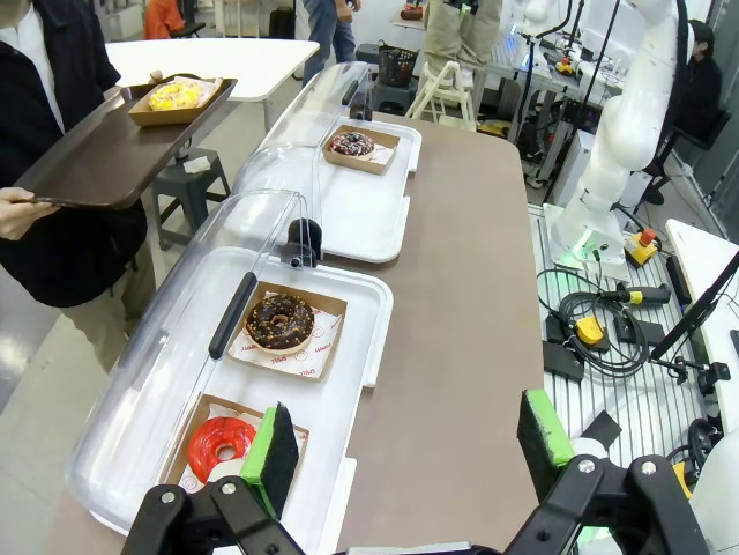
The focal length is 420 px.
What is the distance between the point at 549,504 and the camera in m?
0.077

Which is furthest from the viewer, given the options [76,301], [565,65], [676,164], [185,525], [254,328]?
[676,164]

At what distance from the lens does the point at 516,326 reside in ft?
2.087

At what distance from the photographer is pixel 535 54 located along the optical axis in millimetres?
2150

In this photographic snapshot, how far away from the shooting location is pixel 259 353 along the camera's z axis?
54.4 centimetres

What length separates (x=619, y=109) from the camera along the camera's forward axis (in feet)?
2.297

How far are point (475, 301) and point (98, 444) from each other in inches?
22.11

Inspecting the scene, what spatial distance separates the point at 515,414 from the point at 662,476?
19.58 inches

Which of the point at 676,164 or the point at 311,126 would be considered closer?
the point at 311,126

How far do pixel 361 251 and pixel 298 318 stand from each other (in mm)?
166

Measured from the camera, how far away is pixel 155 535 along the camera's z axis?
78 millimetres

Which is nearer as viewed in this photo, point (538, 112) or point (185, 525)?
point (185, 525)

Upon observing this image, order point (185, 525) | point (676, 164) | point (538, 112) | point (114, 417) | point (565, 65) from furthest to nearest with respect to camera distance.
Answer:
point (676, 164) > point (538, 112) > point (565, 65) > point (114, 417) > point (185, 525)

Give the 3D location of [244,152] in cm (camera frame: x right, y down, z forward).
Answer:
(-78.8, -83.1, 249.2)

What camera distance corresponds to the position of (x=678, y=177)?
2804mm

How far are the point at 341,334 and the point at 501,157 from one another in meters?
0.655

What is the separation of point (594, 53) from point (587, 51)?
0.214 feet

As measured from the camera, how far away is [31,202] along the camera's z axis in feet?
1.358

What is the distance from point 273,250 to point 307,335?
17.9cm

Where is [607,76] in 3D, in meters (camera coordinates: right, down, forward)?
(1.348, -1.159, 1.881)

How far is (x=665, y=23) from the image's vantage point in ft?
1.686

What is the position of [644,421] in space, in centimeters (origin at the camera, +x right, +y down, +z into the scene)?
(56.5, 28.2, 69.1)

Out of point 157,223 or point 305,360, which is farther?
point 157,223
